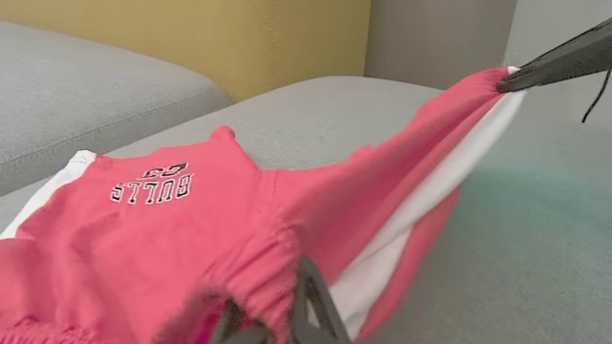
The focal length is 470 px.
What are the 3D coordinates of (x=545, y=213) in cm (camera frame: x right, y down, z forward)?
(18.1, 3.2, 36.1)

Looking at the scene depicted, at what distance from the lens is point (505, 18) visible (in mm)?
1046

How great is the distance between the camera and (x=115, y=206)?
31.4 cm

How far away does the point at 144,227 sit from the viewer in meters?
0.286

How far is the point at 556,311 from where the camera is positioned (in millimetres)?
271

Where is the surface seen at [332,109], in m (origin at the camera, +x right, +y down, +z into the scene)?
(0.031, -0.073, 0.571)

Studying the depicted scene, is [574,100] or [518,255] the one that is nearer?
[518,255]

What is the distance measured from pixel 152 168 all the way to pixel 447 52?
709mm

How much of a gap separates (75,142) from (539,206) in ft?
1.692

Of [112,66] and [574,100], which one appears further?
[574,100]

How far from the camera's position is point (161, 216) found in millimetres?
298

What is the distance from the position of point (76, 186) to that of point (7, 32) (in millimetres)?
809

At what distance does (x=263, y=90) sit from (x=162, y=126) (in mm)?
198

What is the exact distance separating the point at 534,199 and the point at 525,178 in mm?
34

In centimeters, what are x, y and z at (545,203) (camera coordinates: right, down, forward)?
(18.6, 2.5, 37.3)

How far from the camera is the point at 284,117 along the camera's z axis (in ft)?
1.791

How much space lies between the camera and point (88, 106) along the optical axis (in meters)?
0.620

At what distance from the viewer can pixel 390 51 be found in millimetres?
977

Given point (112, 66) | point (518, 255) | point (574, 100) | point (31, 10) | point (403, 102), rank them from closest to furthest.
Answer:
1. point (518, 255)
2. point (403, 102)
3. point (112, 66)
4. point (574, 100)
5. point (31, 10)

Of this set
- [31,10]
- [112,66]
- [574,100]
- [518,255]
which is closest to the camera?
[518,255]

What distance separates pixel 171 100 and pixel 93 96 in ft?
0.364

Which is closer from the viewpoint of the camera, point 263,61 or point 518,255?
point 518,255

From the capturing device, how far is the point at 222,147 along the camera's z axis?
385 mm
